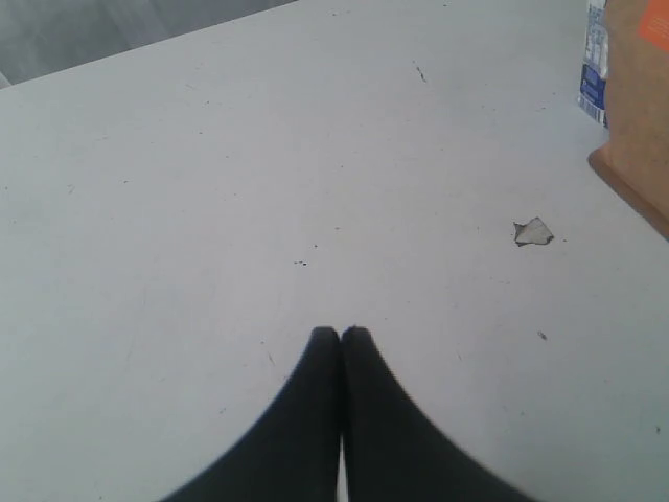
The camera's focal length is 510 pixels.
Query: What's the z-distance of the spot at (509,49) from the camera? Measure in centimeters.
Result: About 44.3 centimeters.
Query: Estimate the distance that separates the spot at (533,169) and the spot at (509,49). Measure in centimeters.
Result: About 16.4 centimeters.
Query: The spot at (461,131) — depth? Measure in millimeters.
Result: About 376 millimeters.
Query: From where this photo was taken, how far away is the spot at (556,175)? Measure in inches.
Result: About 12.7 inches.
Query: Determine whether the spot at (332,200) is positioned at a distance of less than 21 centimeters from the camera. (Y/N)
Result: N.
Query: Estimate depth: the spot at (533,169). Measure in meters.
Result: About 0.330 meters.
